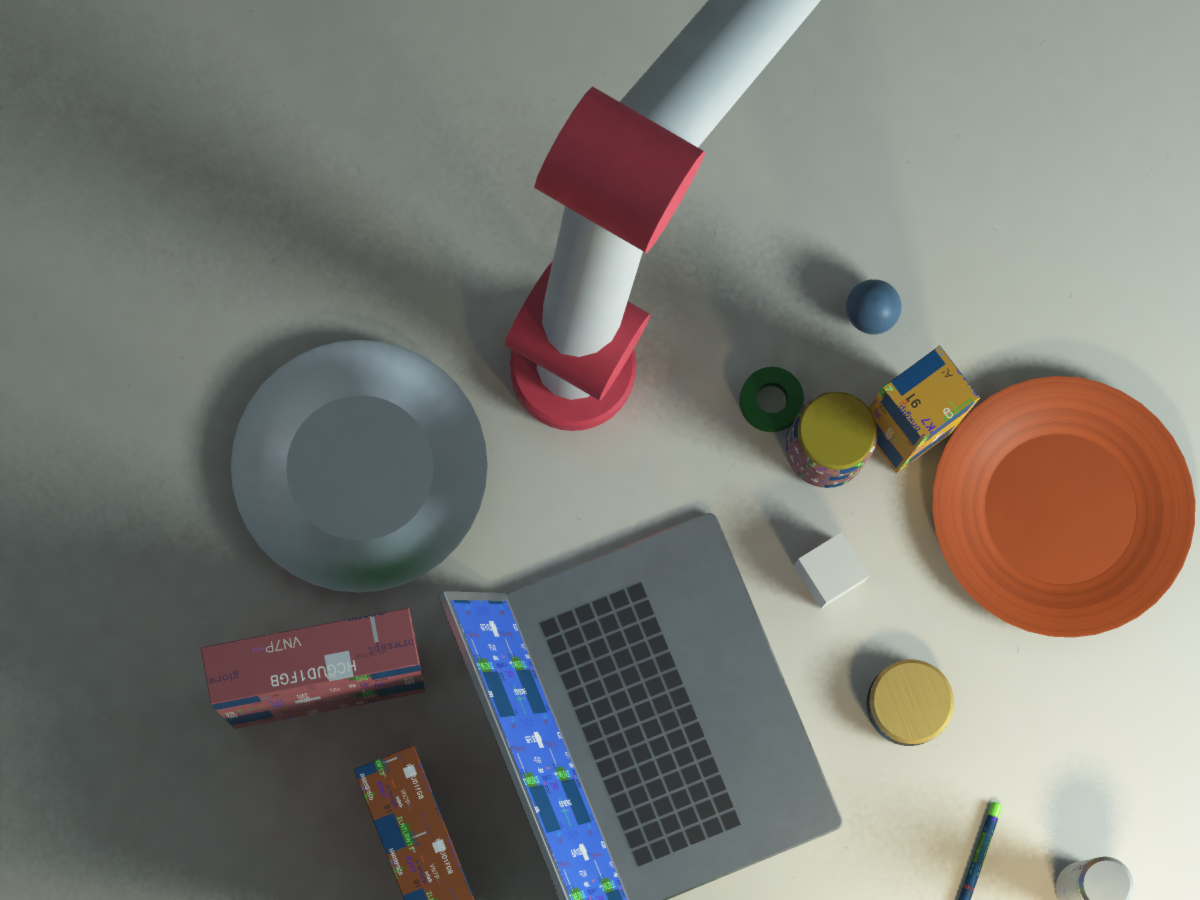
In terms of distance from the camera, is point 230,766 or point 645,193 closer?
point 645,193

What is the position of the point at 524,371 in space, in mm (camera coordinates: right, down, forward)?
(-77, -80, 3188)

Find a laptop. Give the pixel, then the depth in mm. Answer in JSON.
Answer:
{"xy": [644, 718], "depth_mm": 3155}

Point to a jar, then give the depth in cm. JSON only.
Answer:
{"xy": [831, 439], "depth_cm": 311.0}

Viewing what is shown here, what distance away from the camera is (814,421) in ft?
10.212

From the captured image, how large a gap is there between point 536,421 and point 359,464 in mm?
186

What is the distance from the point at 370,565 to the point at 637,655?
0.284 m

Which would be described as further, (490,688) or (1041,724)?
(1041,724)

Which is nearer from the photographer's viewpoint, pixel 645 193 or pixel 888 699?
pixel 645 193

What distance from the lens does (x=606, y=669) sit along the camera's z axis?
316.2 cm

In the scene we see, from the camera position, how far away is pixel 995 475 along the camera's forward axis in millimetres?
3218

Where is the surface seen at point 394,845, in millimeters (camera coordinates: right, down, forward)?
(-193, 371, 2946)

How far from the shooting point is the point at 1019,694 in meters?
3.185

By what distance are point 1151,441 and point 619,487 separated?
54.6cm

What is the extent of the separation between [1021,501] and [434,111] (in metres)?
0.728

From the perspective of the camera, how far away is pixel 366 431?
3204 mm

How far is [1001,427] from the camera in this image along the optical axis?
10.559 feet

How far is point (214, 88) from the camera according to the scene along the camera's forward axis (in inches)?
128.48

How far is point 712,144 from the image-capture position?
3.271 meters
